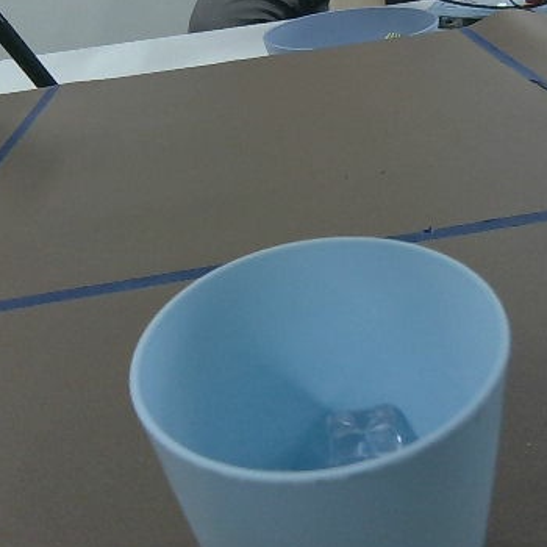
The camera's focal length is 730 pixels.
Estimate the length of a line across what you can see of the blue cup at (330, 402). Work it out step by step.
Actual size ≈ 6.9 cm
Edges: (133, 402), (502, 402)
Size in the image = 502 − 133 = 369 px
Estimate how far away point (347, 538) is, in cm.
12.4
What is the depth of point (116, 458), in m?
0.241
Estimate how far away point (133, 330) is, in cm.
30.8
